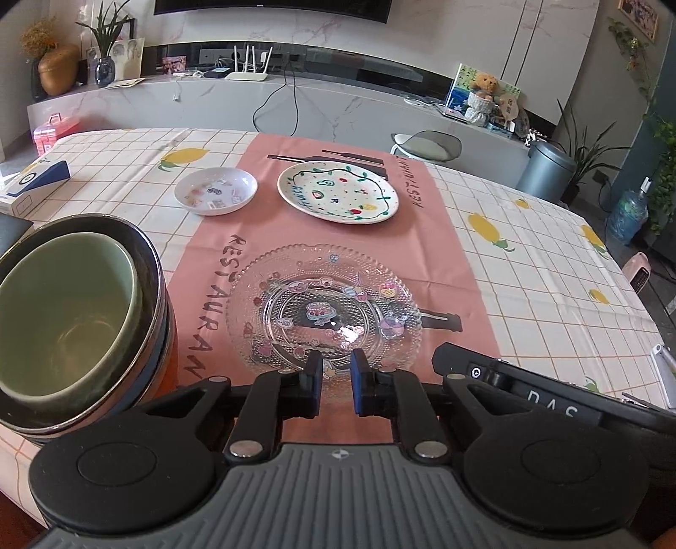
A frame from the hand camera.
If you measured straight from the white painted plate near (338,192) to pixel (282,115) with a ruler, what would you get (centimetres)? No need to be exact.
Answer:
Around 119 centimetres
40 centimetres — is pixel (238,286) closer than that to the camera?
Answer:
Yes
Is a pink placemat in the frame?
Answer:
Yes
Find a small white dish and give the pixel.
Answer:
(216,190)
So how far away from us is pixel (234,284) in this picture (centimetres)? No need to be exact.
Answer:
Around 25 centimetres
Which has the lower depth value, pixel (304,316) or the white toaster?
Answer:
Not in view
